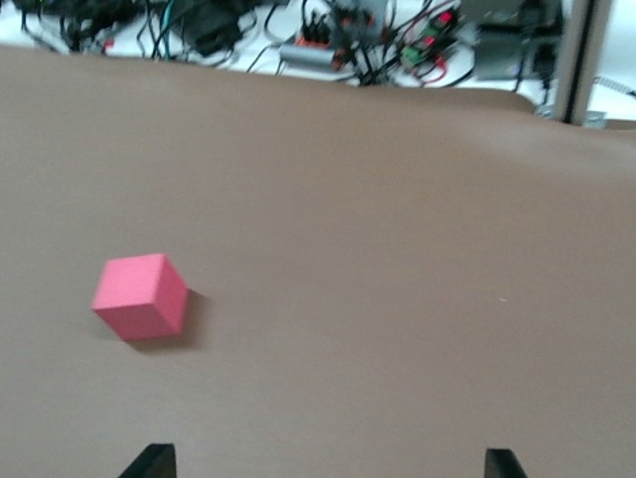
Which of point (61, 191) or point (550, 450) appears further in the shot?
point (61, 191)

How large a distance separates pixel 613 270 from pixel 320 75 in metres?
0.497

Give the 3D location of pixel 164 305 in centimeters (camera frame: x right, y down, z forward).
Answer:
(-14.3, 6.3, 50.3)

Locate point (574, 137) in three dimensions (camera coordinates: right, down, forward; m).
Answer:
(0.294, -0.117, 0.586)

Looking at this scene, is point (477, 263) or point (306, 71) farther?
point (306, 71)

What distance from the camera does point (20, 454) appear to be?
1.579 feet

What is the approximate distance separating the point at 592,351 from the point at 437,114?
360mm

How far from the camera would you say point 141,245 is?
24.62 inches

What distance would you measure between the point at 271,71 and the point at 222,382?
51.4 centimetres

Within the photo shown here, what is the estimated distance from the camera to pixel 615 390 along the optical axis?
0.398 metres

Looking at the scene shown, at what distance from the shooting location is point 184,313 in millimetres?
545

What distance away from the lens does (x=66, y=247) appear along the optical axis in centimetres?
65.1

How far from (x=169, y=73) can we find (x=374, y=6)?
1.096 feet

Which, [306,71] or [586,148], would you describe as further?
[306,71]

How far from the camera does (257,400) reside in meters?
0.464

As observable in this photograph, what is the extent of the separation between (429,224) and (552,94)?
253 mm

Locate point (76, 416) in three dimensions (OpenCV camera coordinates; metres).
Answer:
(-0.224, 0.165, 0.495)

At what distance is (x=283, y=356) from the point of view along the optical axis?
487 millimetres

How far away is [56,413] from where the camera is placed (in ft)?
1.643

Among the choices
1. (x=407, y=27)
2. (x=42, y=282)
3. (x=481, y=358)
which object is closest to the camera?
(x=481, y=358)

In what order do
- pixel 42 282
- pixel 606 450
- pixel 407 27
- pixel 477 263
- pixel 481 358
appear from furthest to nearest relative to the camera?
pixel 407 27
pixel 42 282
pixel 477 263
pixel 481 358
pixel 606 450

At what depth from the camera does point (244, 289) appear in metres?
0.550
